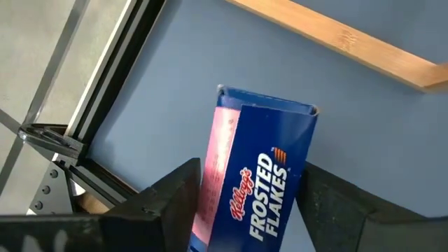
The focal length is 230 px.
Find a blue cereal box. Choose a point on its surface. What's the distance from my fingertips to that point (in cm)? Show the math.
Where the fingertips would meet: pixel (247, 167), depth ~ 11.0 cm
Blue cereal box: pixel (263, 124), depth ~ 8.1 cm
Forward = object depth - fingertip depth = 8.1 - 11.0 = -2.9 cm
Right of the fingertips ~ 0.3 cm
Down from the fingertips ~ -2.0 cm
Total distance = sqrt(forward**2 + right**2 + down**2) = sqrt((-2.9)**2 + 0.3**2 + (-2.0)**2) = 3.5 cm
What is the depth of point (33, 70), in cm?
138.4
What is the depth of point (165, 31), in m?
0.230
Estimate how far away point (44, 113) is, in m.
1.371
